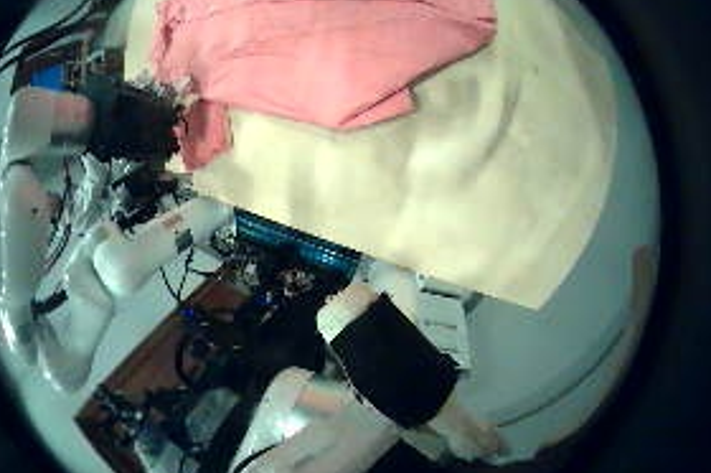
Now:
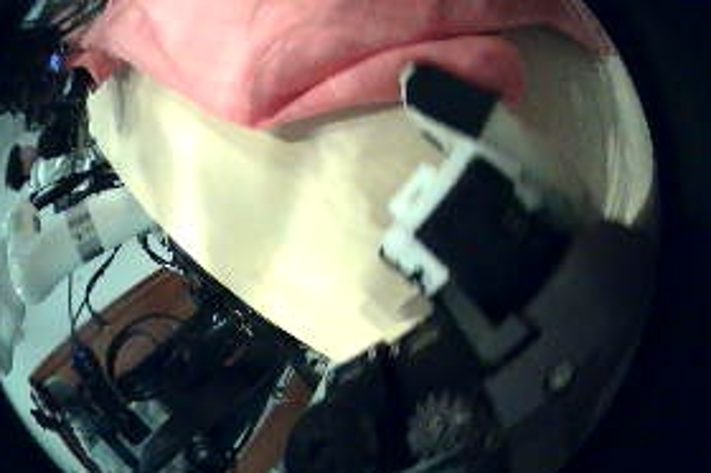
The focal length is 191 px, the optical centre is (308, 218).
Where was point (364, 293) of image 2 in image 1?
[378, 197]
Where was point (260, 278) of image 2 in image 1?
[326, 211]
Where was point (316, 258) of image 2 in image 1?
[354, 186]
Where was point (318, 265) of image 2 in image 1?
[356, 190]
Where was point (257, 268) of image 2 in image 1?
[325, 205]
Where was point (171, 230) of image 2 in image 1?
[258, 207]
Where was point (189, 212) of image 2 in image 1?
[278, 188]
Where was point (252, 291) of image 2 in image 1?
[321, 223]
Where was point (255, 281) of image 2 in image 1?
[323, 214]
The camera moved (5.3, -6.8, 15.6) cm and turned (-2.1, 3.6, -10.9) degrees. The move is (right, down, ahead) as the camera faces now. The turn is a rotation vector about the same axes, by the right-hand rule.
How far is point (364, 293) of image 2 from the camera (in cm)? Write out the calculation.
Same point in image 1: (378, 197)
Lens distortion: small
Corrected for the turn = (378, 197) rotated by (2.1, -3.6, 10.9) degrees = (368, 203)
Disparity in y = 203 - 293 = -90 px
Pixels from centre = 203 - 218 = -15 px
Depth = (focal length * move down - pixels from centre * move ahead) / disparity = (191 * (-6.8) - (-15) * 15.6) / (-90) = (-1298.8 - (-234)) / (-90) = -1064.8 / (-90) = 11.8 cm
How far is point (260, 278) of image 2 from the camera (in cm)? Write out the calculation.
Same point in image 1: (326, 211)
Lens distortion: small
Corrected for the turn = (326, 211) rotated by (2.1, -3.6, 10.9) degrees = (316, 206)
Disparity in y = 206 - 278 = -72 px
Pixels from centre = 206 - 218 = -12 px
Depth = (focal length * move down - pixels from centre * move ahead) / disparity = (191 * (-6.8) - (-12) * 15.6) / (-72) = (-1298.8 - (-187.2)) / (-72) = -1111.6 / (-72) = 15.4 cm
